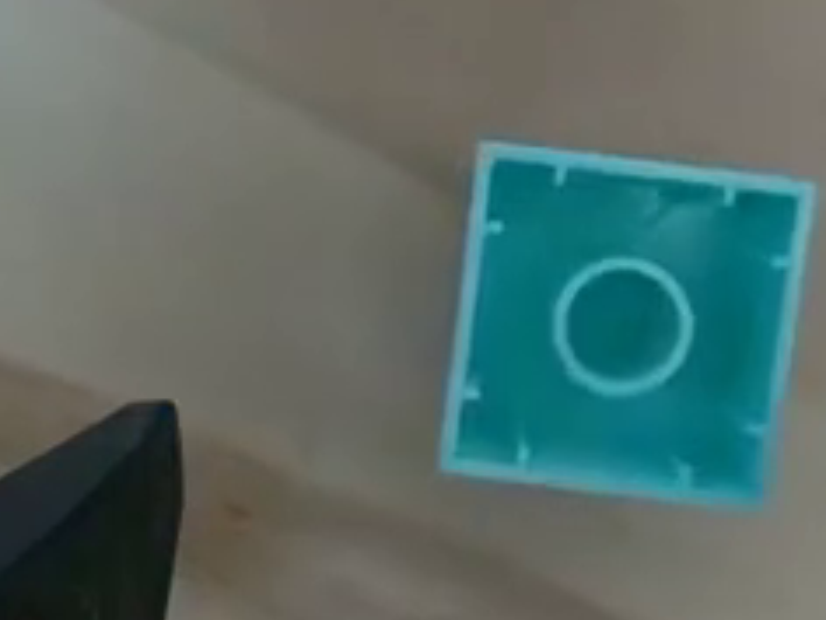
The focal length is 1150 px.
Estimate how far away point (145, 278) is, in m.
0.135
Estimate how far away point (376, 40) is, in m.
0.133
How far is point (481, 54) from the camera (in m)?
0.132
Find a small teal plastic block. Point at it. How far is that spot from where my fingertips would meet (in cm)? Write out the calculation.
Where the fingertips would meet: at (538, 464), depth ~ 10.9 cm
Small teal plastic block: at (631, 253), depth ~ 11.3 cm
Forward = object depth - fingertip depth = 11.3 - 10.9 = 0.4 cm
Right of the fingertips ~ 1.0 cm
Down from the fingertips ~ -2.0 cm
Distance = sqrt(forward**2 + right**2 + down**2) = sqrt(0.4**2 + 1.0**2 + (-2.0)**2) = 2.3 cm
